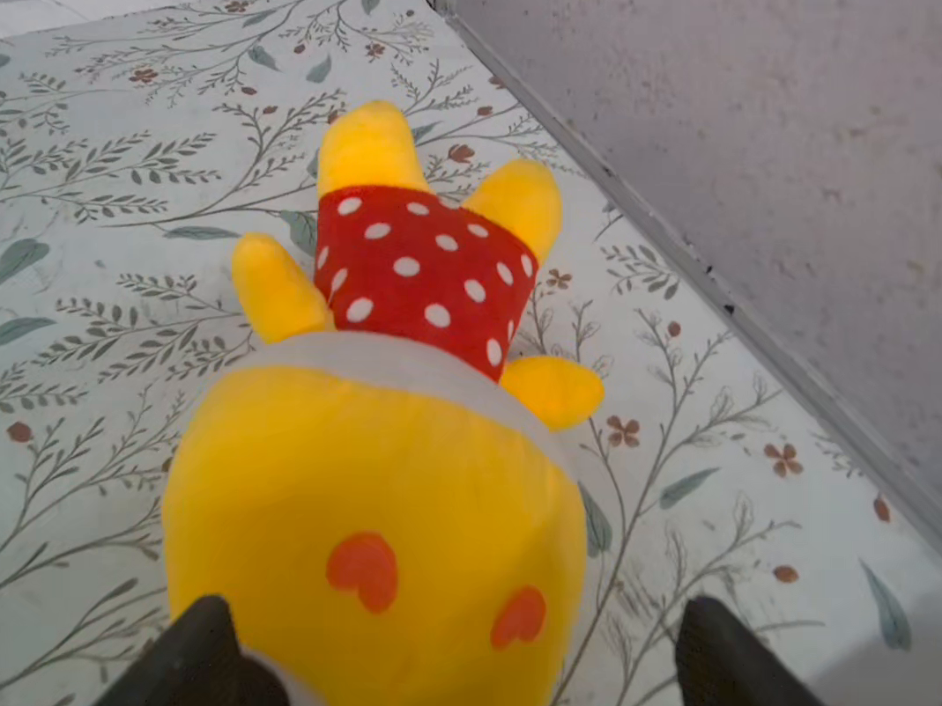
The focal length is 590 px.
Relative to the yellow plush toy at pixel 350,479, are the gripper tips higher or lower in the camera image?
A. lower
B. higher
A.
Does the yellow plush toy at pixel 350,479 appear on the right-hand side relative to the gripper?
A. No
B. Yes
A.
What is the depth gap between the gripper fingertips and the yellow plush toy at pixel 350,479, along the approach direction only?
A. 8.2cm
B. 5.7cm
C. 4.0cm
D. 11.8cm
C.
